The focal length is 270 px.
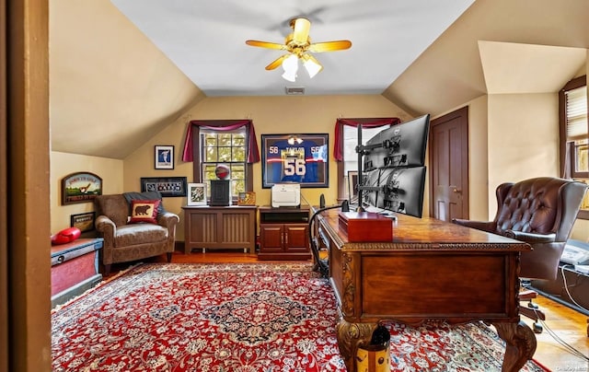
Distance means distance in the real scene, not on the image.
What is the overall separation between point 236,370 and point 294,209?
8.08ft

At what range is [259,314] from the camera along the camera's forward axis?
219 cm

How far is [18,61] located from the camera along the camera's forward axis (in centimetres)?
39

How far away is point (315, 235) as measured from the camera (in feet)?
10.5

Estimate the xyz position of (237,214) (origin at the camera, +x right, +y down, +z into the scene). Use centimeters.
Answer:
(-84, 42, 404)

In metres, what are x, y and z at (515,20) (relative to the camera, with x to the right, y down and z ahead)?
(1.74, -1.30, 2.13)

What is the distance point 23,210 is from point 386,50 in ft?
10.8

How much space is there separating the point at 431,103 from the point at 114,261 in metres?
4.58

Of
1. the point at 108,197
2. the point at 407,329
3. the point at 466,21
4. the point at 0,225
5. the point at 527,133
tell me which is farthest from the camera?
the point at 108,197

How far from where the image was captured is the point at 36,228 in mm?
407

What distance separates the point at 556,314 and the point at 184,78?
4.57 m

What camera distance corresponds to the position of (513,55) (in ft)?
8.30

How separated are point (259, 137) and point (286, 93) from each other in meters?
0.83

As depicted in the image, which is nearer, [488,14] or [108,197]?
[488,14]

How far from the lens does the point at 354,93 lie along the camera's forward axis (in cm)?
436

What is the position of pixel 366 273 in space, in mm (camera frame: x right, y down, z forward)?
(295, 359, 1106)

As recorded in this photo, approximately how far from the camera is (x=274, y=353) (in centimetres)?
171

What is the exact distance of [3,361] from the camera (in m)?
0.38

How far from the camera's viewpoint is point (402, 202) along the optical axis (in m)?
1.23

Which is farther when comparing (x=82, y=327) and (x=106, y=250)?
(x=106, y=250)

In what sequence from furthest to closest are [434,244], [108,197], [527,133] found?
1. [108,197]
2. [527,133]
3. [434,244]

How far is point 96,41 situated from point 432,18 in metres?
2.96

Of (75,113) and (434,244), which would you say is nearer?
(434,244)
